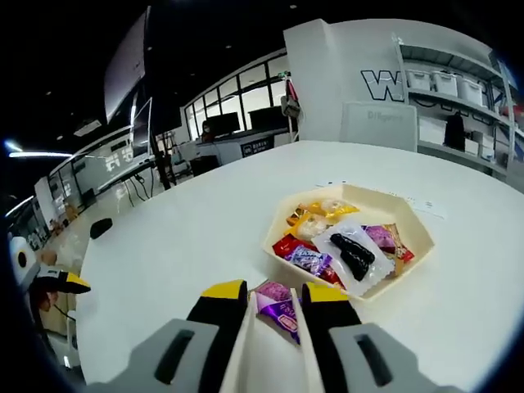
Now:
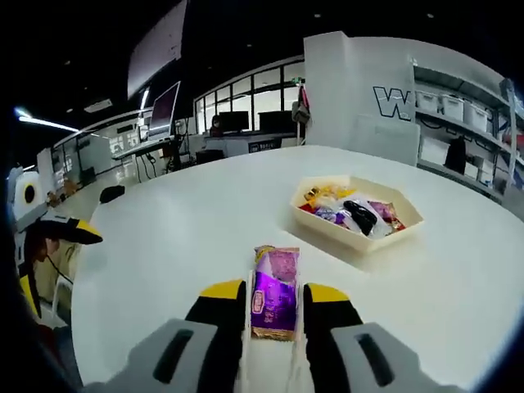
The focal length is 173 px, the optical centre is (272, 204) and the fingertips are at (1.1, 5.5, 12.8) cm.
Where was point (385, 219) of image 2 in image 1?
[385, 249]
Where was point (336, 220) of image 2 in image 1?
[319, 266]
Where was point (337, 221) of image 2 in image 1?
[321, 267]
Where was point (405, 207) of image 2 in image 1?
[412, 227]
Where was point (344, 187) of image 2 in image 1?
[335, 205]
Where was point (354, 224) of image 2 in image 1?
[343, 267]
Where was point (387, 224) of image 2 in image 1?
[389, 258]
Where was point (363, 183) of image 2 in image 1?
[360, 193]
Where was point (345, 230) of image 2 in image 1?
[330, 284]
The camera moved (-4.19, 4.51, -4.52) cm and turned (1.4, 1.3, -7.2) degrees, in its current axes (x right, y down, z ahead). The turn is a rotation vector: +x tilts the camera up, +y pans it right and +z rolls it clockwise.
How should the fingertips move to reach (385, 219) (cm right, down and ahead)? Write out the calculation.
Match in image 1: (385, 249)
Lens distortion: too large to triangulate
Estimated depth ≈ 19.5 cm
Right of the camera ≈ 15.1 cm
Down from the camera ≈ 1.9 cm
Offset = (right, down, depth) - fingertips = (15.1, 1.9, 19.5) - (1.1, 5.5, 12.8) = (14.0, -3.6, 6.7) cm
If I closed now, would that point be between the fingertips? no
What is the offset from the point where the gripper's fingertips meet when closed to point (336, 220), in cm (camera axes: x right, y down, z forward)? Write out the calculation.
Match in image 1: (319, 266)
Lens distortion: small
Corrected for the turn = (319, 266) rotated by (-1.4, -1.3, 7.2) degrees = (307, 276)
Parallax in y = 276 - 220 = 56 px
Pixels from centre = 276 - 204 = 72 px
Depth = (focal length · move down - pixels from centre · move ahead) / parallax = (173 · 4.51 - 72 · (-4.52)) / 56 = (780.23 - (-325.44)) / 56 = 1105.67 / 56 = 19.7 cm
Right of the camera ≈ 7.6 cm
Down from the camera ≈ 1.9 cm
Offset = (right, down, depth) - fingertips = (7.6, 1.9, 19.7) - (1.1, 5.5, 12.8) = (6.5, -3.6, 6.9) cm
If I closed now, would that point be between the fingertips? no
